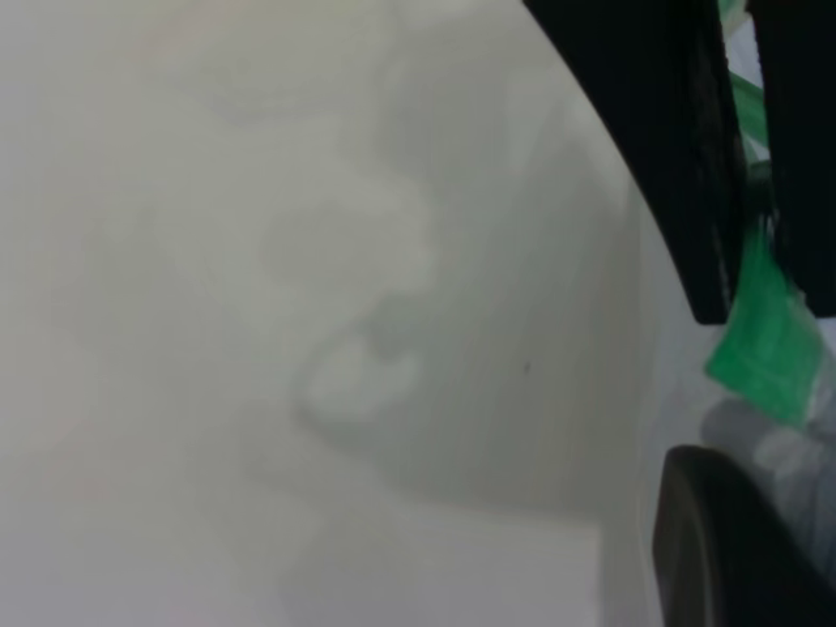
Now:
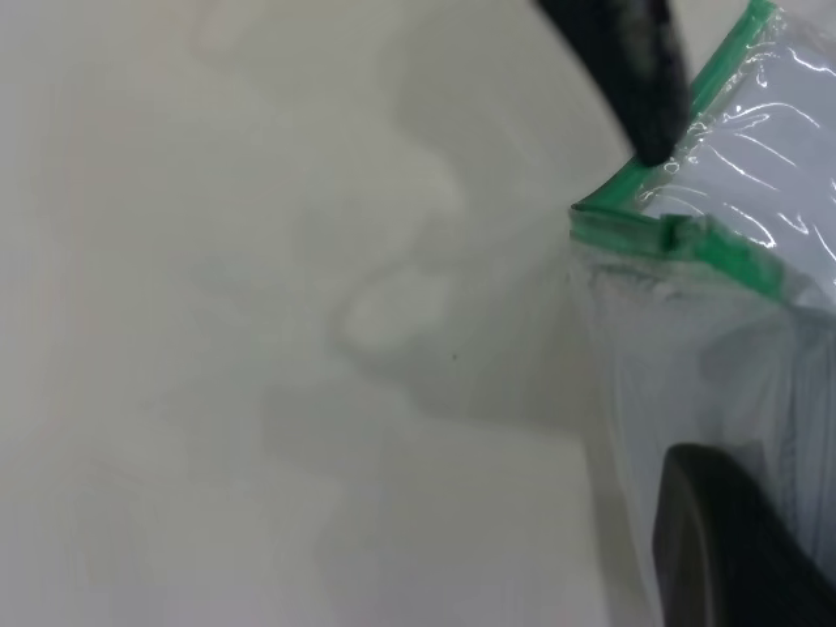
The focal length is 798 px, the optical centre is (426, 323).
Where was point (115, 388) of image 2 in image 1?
[35, 476]
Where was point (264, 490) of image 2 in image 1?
[193, 598]
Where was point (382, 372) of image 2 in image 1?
[326, 466]
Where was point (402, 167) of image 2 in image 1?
[356, 238]
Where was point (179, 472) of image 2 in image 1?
[100, 574]
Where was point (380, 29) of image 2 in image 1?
[336, 88]
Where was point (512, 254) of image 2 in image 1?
[470, 336]
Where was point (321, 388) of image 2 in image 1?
[260, 482]
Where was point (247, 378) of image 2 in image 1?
[180, 468]
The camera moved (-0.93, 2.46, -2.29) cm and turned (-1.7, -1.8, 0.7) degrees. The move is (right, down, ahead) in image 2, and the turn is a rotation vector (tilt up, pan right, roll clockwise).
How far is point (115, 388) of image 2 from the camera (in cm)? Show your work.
Match in image 1: (35, 476)
Lens distortion: small
Without the rotation = (35, 476) rotated by (1.7, 1.8, -0.7) degrees = (69, 454)
Shift in y = 454 - 388 = 66 px
Pixels from centre = 454 - 323 = 131 px
Depth = (focal length × move down - pixels from centre × move ahead) / shift = (798 × 2.46 - 131 × (-2.29)) / 66 = (1963.08 - (-299.99)) / 66 = 2263.07 / 66 = 34.3 cm
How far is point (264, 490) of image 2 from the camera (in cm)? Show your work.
Match in image 1: (193, 598)
Lens distortion: small
Without the rotation = (193, 598) rotated by (1.7, 1.8, -0.7) degrees = (225, 572)
Shift in y = 572 - 490 = 82 px
Pixels from centre = 572 - 323 = 249 px
Depth = (focal length × move down - pixels from centre × move ahead) / shift = (798 × 2.46 - 249 × (-2.29)) / 82 = (1963.08 - (-570.21)) / 82 = 2533.29 / 82 = 30.9 cm
